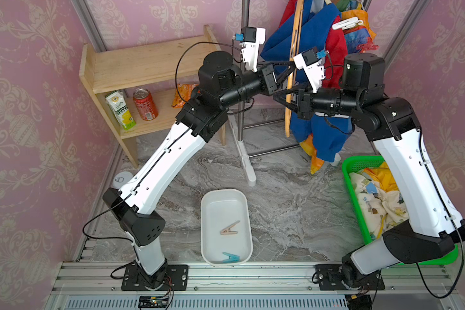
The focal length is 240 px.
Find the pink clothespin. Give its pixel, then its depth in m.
(226, 230), 0.836 m
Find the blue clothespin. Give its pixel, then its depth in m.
(231, 258), 0.787 m
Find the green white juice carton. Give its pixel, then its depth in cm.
(116, 100), 77.2 cm
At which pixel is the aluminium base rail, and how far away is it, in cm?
(243, 289), 74.9 cm
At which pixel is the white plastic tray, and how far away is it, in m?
(226, 226), 0.852 m
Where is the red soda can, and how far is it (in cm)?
(144, 102), 81.9 cm
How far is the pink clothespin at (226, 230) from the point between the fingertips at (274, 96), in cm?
51.3
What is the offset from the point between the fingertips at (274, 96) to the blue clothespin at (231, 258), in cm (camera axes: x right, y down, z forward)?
-10.9, 50.8, 18.8
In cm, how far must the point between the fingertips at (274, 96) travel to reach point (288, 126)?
9.0
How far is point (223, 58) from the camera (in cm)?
44.8
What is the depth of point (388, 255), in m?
0.488
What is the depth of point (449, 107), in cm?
76.2
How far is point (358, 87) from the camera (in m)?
0.462
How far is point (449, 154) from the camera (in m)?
0.760
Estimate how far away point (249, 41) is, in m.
0.499
